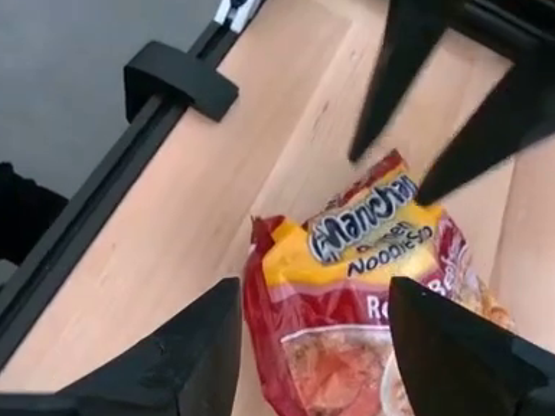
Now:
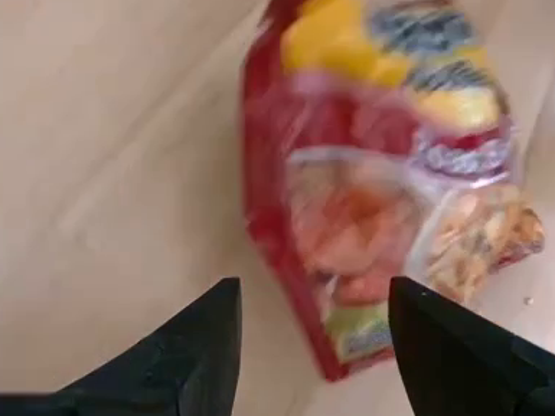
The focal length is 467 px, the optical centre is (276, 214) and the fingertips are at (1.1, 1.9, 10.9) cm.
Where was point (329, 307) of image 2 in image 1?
out of view
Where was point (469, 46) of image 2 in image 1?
[408, 204]
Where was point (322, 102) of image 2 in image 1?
[295, 302]
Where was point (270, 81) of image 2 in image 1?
[259, 294]
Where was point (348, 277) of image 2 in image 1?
[338, 410]
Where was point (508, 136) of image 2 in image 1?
[451, 268]
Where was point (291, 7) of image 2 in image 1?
[265, 235]
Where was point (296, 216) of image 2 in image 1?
[294, 376]
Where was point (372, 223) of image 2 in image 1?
[349, 369]
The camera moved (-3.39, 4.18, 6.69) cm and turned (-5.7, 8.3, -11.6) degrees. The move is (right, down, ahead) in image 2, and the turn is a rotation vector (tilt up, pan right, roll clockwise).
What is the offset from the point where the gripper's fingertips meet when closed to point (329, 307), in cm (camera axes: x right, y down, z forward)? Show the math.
In image 1: out of view, so can't triangulate
Depth by eye ≈ 12.1 cm
Right of the camera = (x - centre x) × depth / focal length = (329 - 276) × 12.1 / 467 = 1.4 cm
Down from the camera = (y - centre y) × depth / focal length = (307 - 214) × 12.1 / 467 = 2.4 cm
From the fingertips = (right, down, depth) - fingertips = (1.4, 2.4, 12.1) - (1.1, 1.9, 10.9) = (0.3, 0.5, 1.2) cm
Is that point where the fingertips would close? maybe
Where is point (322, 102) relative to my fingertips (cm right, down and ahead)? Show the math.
In image 1: (295, 302)
Lens distortion: small
Without the rotation = (295, 302) rotated by (5.7, -8.3, 11.6) degrees = (214, 250)
Shift in y = 250 - 102 = 148 px
Pixels from centre = 250 - 214 = 36 px
Depth = (focal length × move down - pixels from centre × move ahead) / shift = (467 × 4.18 - 36 × 6.69) / 148 = (1952.06 - 240.84) / 148 = 1711.22 / 148 = 11.6 cm
Right of the camera = (x - centre x) × depth / focal length = (322 - 276) × 11.6 / 467 = 1.1 cm
Down from the camera = (y - centre y) × depth / focal length = (102 - 214) × 11.6 / 467 = -2.8 cm
From the fingertips = (right, down, depth) - fingertips = (1.1, -2.8, 11.6) - (1.1, 1.9, 10.9) = (0.0, -4.7, 0.7) cm
Is that point where the fingertips would close? no
